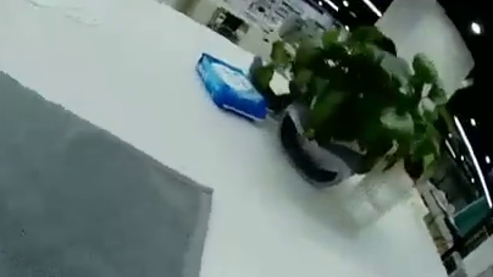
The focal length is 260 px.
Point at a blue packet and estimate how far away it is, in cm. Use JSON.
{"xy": [230, 88], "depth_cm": 43.8}
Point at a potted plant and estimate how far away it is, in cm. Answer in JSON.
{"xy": [360, 111], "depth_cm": 32.8}
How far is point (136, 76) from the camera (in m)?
0.368
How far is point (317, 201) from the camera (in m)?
0.410
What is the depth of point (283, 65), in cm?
47.7
